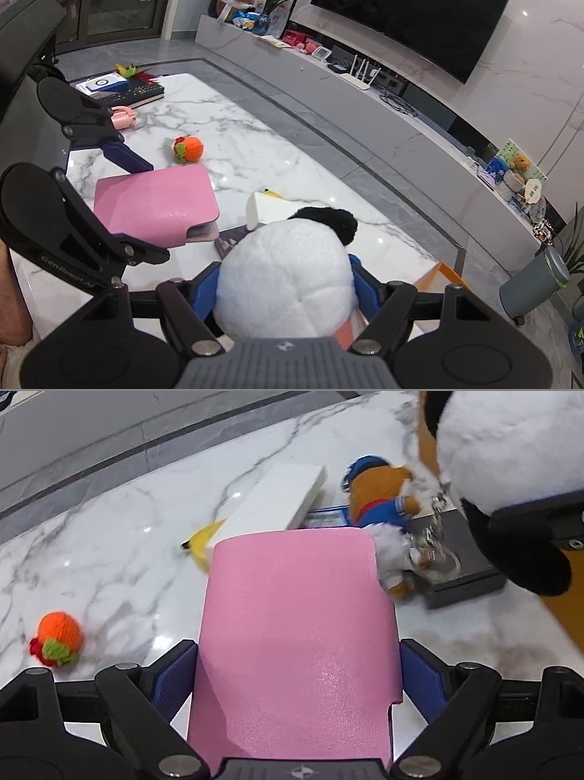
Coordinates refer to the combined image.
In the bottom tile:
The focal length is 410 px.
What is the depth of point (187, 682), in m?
0.123
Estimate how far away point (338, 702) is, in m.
0.116
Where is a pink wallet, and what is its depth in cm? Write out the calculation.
Location: (298, 649)
Endpoints: (199, 652), (398, 646)
Size in the image = √((398 - 199)² + (652 - 646)²) = 199 px
Physical size ≈ 6.7 cm
Depth = focal length · physical size / size in the image = 410 · 6.7 / 199 = 13.8 cm
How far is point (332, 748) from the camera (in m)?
0.109
